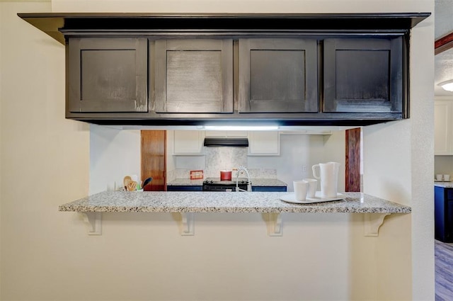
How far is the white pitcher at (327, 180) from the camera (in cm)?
134.0
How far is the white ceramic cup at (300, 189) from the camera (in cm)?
130.8
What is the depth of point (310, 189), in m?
1.36
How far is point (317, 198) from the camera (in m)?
1.33
